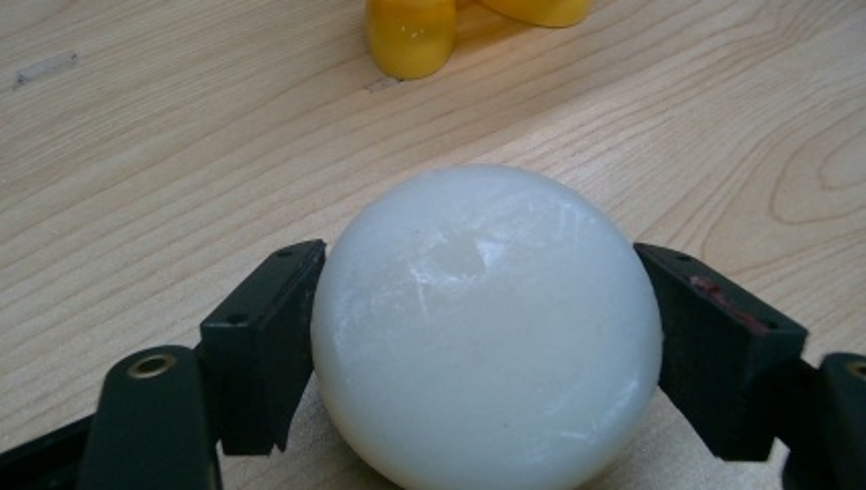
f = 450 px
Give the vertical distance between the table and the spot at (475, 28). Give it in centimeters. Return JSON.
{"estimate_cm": 0.0}
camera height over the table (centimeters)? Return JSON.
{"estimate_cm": 11.0}
